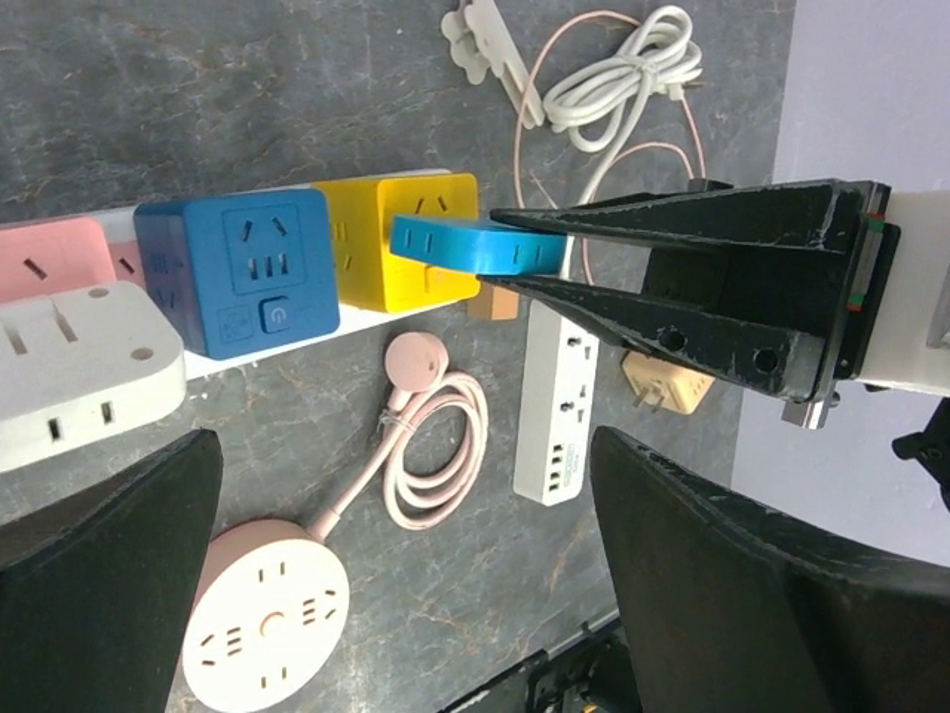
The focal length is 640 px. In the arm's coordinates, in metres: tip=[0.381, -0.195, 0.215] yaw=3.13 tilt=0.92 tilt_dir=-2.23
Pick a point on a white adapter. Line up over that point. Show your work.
White adapter: pixel (39, 373)
Spot straight below the gripper: (210, 363)
Offset right in the picture ≈ -0.061 m
Offset up in the picture ≈ 0.011 m
Picture right, in the arm's axes = (cos(yaw), sin(yaw)) = (cos(3.13), sin(3.13)) = (-1.000, 0.012)
Picture up, in the arm's axes = (-sin(yaw), cos(yaw)) = (-0.012, -1.000)
Move = offset right × picture right + offset up × picture up = -0.061 × (-1.000, 0.012) + 0.011 × (-0.012, -1.000) = (0.061, -0.012) m
Goal = tip + move = (0.381, -0.195) + (0.061, -0.012) = (0.442, -0.207) m
Distance to move = √(0.061² + (-0.012)²) = 0.062 m
Lined up to begin with (within 0.02 m)? 0.062 ≥ 0.02, so no
